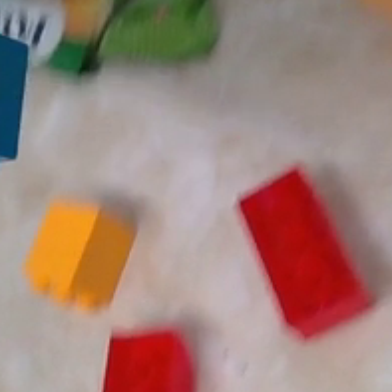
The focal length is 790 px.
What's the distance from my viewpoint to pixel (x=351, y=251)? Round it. 0.32 metres
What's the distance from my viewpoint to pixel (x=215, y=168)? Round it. 0.38 metres
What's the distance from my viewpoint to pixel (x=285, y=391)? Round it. 0.31 metres
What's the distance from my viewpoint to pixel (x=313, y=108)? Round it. 0.36 metres
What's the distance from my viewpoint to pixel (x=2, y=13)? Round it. 0.48 metres
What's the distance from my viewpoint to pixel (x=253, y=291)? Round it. 0.34 metres
